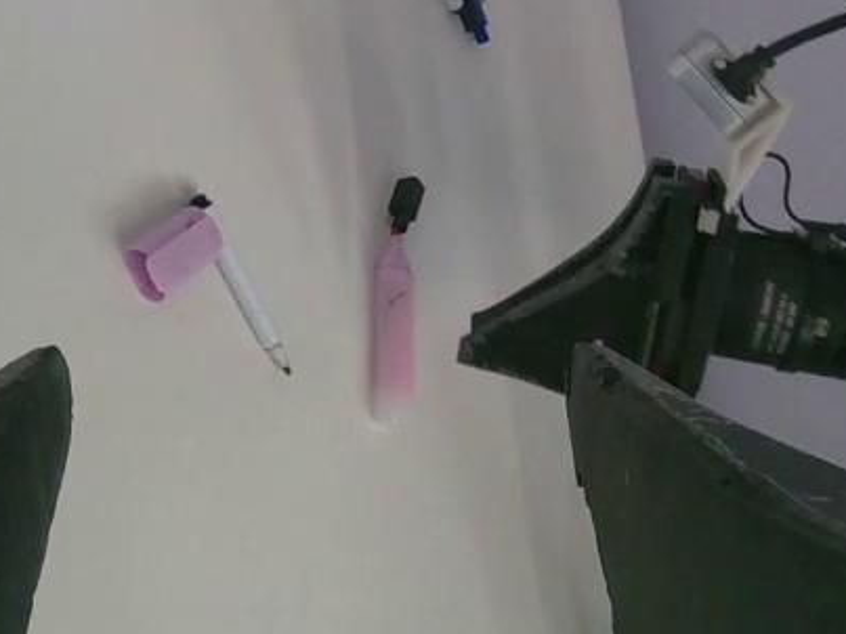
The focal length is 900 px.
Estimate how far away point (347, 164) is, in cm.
46.2
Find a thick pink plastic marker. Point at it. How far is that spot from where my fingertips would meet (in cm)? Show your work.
Where the fingertips would meet: pixel (318, 361), depth ≈ 14.9 cm
Thick pink plastic marker: pixel (393, 280), depth ≈ 46.2 cm
Ahead = object depth − fingertip depth = 46.2 − 14.9 = 31.3 cm
Right of the fingertips ≈ 3.5 cm
Down from the fingertips ≈ -0.4 cm
Total distance = √(ahead² + right² + down²) = √(31.3² + 3.5² + (-0.4)²) = 31.5 cm
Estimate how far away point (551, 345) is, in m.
0.400
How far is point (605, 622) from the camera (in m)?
0.611
